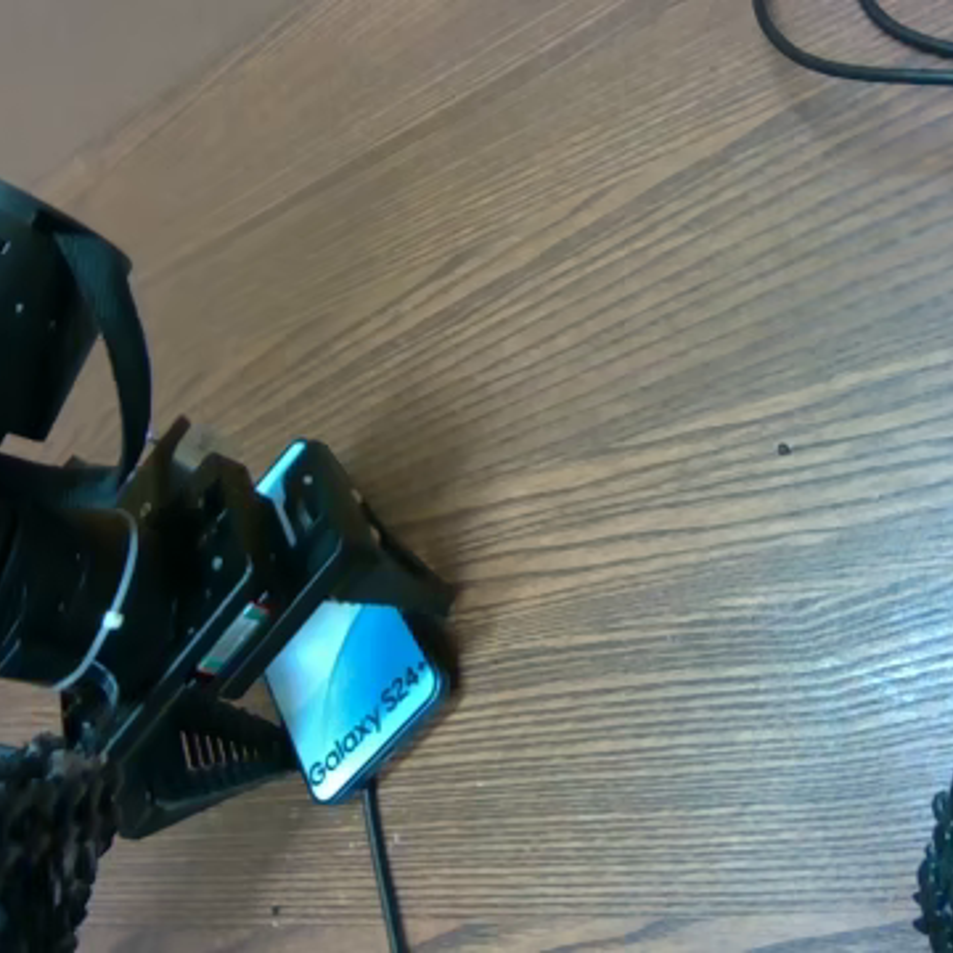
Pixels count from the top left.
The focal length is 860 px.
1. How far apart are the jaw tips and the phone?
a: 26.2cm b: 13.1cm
a
